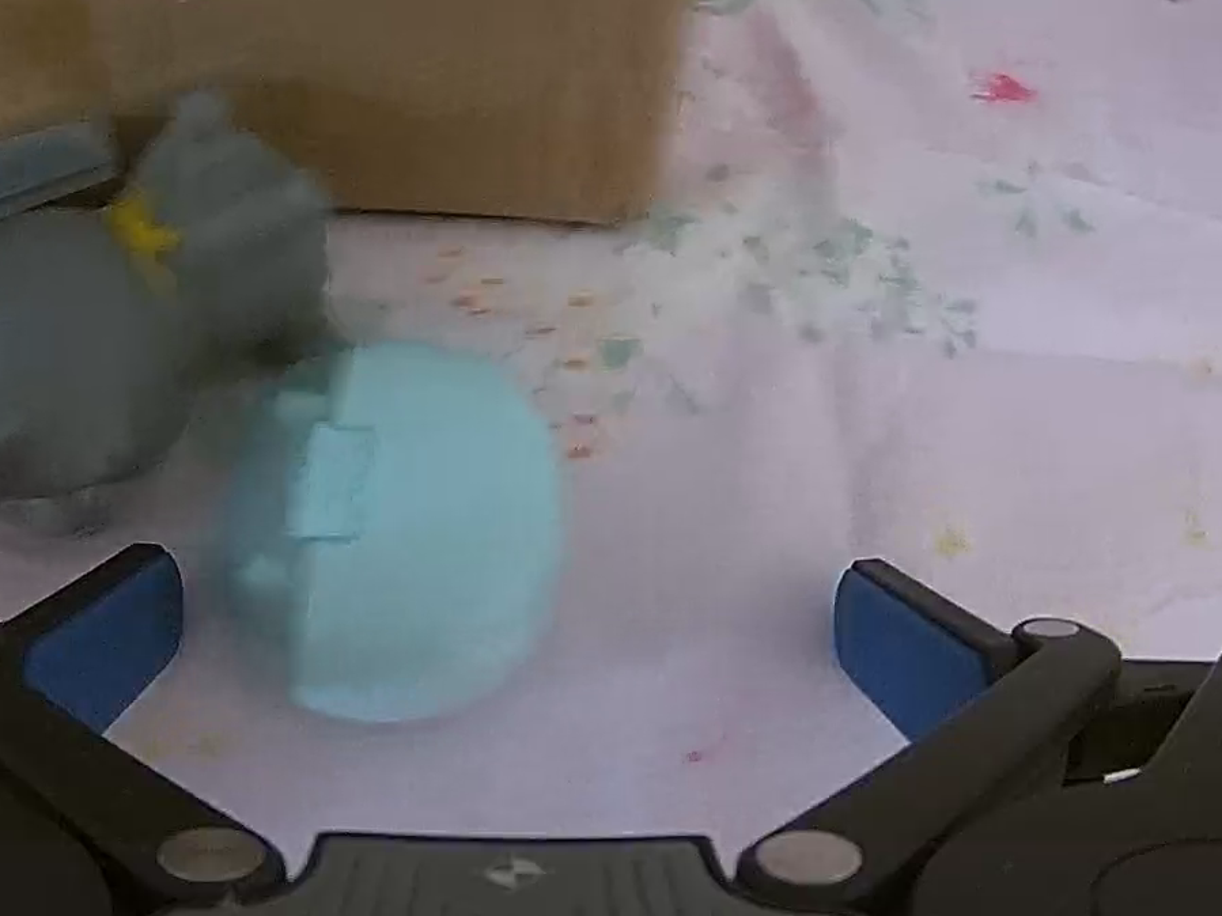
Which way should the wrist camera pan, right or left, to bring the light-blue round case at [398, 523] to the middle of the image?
Left
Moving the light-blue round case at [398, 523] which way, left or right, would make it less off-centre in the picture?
Right
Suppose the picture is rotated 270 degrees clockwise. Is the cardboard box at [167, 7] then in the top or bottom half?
Bottom
